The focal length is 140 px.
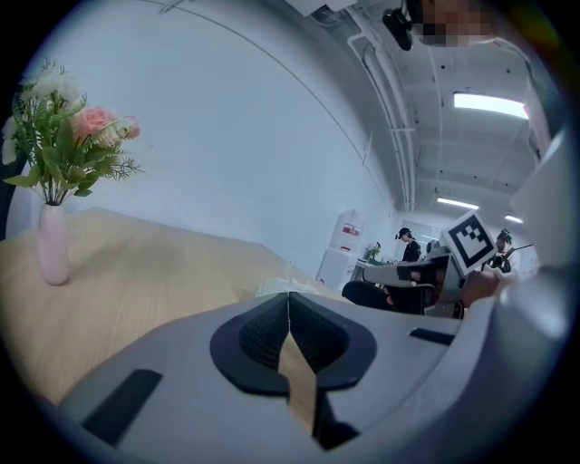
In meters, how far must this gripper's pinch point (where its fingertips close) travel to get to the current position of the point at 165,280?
0.307

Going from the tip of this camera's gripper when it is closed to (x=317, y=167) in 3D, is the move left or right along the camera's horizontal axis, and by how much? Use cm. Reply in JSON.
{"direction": "right", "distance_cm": 25.5}

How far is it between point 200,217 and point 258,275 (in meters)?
0.488

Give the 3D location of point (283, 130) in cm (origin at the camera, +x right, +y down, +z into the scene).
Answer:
(-3.5, -71.0, 85.2)

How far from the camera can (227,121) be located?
622mm

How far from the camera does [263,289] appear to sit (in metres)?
0.291

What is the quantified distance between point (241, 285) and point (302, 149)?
104.9 centimetres

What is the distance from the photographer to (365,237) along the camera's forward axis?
2.245 metres

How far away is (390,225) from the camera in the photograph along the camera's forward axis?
3460 mm

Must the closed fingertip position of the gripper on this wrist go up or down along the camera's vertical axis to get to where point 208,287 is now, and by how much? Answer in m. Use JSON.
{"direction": "down", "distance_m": 0.085}

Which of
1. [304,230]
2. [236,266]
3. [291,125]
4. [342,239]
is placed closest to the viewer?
[236,266]

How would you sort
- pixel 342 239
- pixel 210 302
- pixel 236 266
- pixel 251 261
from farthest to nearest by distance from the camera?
1. pixel 342 239
2. pixel 251 261
3. pixel 236 266
4. pixel 210 302

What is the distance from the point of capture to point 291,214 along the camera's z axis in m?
1.067

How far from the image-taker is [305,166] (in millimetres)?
1055

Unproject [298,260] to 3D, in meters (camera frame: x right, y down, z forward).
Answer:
(0.097, 0.292, 1.238)

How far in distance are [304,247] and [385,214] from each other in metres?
2.801

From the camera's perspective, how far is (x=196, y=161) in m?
0.587

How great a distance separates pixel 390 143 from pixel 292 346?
337.4cm

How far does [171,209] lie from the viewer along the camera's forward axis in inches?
22.14

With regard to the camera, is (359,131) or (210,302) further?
(359,131)

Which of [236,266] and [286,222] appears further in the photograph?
[286,222]

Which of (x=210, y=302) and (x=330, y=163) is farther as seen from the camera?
(x=330, y=163)

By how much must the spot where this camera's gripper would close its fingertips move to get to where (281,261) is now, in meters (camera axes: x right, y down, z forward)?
(-0.044, 0.118, 0.593)

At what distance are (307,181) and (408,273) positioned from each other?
1061mm

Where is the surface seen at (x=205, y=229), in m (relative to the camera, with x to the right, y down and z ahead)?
(-0.461, 0.004, 0.692)

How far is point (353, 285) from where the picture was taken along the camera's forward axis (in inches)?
28.32

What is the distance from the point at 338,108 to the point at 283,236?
1.519 m
